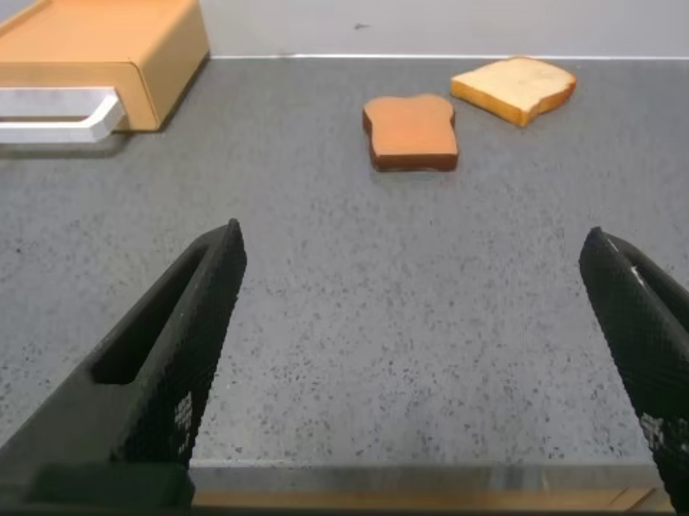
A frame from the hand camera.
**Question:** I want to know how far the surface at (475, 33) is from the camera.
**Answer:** 0.616 meters.

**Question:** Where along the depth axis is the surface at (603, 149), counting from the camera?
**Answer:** 0.460 meters.

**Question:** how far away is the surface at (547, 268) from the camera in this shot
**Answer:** 0.346 meters.

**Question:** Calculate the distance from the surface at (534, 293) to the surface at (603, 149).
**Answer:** 0.228 meters.

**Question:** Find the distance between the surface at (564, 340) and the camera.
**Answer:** 0.299 meters.

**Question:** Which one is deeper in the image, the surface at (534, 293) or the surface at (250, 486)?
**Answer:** The surface at (534, 293).

